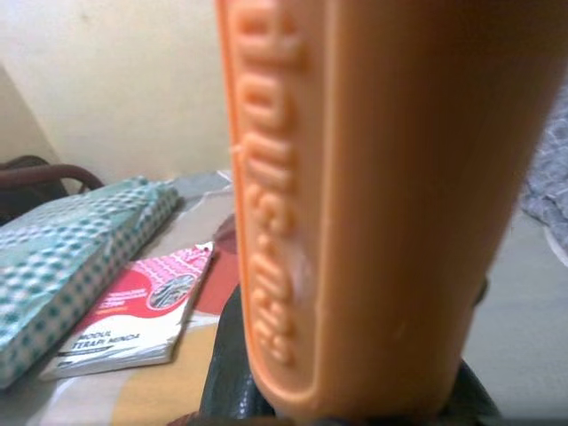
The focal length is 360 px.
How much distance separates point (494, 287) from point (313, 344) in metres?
0.455

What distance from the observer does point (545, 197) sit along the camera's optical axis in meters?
0.534

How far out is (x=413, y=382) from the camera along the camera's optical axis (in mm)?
61

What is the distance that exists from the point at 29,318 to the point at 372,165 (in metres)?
0.613

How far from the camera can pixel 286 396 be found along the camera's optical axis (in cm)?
6.7

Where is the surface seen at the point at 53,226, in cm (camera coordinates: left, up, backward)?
(46.1, -3.0, -71.0)

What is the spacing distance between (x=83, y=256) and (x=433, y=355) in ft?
2.277

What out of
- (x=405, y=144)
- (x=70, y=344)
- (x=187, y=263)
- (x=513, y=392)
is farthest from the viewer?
(x=187, y=263)

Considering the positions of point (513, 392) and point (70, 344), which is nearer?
point (513, 392)

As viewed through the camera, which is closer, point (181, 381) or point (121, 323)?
point (181, 381)

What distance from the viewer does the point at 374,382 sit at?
0.061m

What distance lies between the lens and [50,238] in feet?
2.178

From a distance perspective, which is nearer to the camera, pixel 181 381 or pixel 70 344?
pixel 181 381

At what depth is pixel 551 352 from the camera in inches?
13.79

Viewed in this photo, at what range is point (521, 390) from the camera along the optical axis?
0.331m

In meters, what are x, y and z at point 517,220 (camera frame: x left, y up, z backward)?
(-0.343, -0.014, -0.541)

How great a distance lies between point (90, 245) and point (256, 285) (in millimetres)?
697

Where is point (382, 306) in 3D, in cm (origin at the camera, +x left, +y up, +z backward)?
(-1.4, -1.4, -5.5)

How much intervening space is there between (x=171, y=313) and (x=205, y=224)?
307mm

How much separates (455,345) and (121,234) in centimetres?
76.7

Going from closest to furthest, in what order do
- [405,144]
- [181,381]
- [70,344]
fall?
[405,144] → [181,381] → [70,344]

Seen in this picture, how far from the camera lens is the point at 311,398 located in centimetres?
6.4

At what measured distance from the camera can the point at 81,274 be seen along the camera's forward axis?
61.0 cm
